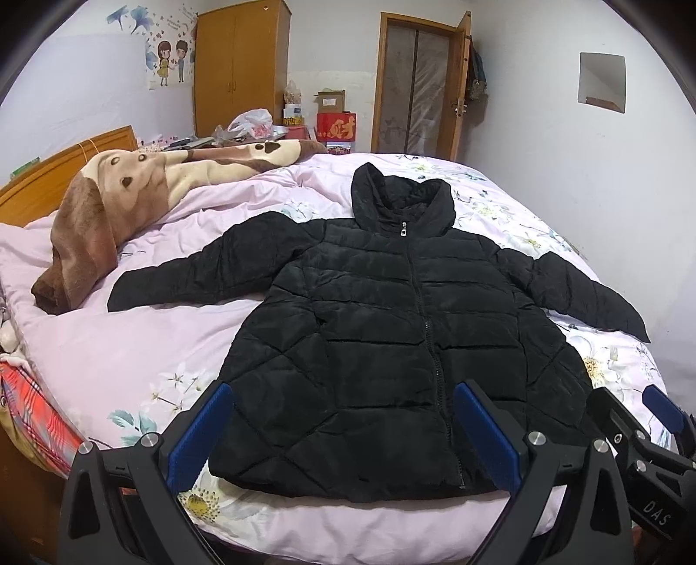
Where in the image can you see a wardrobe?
(235,65)

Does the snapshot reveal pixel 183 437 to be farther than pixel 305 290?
No

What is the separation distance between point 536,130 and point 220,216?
202.5 cm

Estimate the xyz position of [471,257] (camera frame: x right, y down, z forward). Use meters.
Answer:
(0.263, -0.095, 0.502)

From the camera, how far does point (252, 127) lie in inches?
65.24

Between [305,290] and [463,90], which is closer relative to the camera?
[305,290]

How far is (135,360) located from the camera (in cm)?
30.5

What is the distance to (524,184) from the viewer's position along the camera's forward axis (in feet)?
4.913

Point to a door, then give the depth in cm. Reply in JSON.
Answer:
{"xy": [413, 87], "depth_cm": 228.5}

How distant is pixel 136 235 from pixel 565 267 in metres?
1.140

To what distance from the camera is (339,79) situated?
6.766ft

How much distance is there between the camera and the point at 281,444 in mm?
216

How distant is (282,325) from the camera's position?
34.2 cm

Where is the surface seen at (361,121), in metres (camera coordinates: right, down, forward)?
(0.190, -1.967, 2.391)

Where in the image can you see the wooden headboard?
(61,170)

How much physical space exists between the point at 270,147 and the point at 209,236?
67.3 centimetres

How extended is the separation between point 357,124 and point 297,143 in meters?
1.837

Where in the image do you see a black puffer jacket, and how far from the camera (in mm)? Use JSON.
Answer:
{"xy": [383, 339], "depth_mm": 332}

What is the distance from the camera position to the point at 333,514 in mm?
192

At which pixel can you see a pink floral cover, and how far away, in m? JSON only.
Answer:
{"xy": [131, 361], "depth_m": 0.303}

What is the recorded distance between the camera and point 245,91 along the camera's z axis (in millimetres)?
1715
